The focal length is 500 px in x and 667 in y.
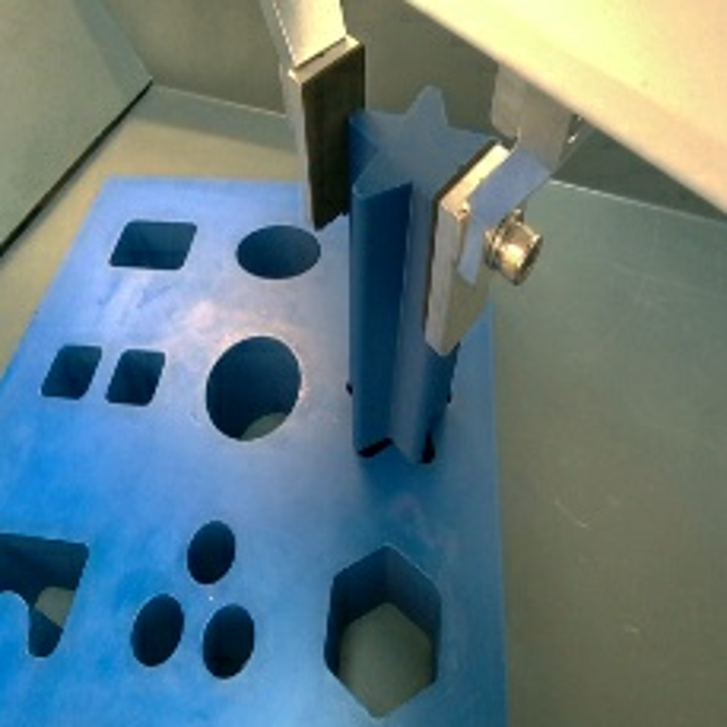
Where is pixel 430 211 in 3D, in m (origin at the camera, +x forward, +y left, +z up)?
(0.120, -0.016, 0.028)

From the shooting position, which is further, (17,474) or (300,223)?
(300,223)

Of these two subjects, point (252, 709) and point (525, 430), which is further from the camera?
point (525, 430)

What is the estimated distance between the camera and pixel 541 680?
0.21 meters

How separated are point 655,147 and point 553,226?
0.29m

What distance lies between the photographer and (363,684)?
21.2 centimetres

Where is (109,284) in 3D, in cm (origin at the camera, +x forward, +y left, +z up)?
(25.8, 13.3, 3.1)

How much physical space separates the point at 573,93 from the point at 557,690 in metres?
0.20

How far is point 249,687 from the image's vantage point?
0.547 feet

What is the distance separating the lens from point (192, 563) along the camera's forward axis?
19.2cm

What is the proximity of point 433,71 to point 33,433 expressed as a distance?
30.2 centimetres

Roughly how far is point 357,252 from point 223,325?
5.06 inches

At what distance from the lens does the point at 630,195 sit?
345 millimetres

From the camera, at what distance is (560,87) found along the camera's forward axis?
0.07m

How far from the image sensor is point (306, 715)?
0.532 ft

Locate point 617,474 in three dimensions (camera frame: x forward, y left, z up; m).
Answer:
(0.251, -0.130, -0.042)

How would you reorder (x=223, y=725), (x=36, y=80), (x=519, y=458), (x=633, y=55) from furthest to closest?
(x=36, y=80) > (x=519, y=458) > (x=223, y=725) > (x=633, y=55)

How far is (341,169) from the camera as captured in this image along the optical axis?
147 millimetres

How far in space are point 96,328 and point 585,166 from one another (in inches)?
12.64

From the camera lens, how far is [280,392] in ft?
0.86

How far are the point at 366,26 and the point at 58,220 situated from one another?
25.0cm

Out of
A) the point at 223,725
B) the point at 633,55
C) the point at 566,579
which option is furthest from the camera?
the point at 566,579
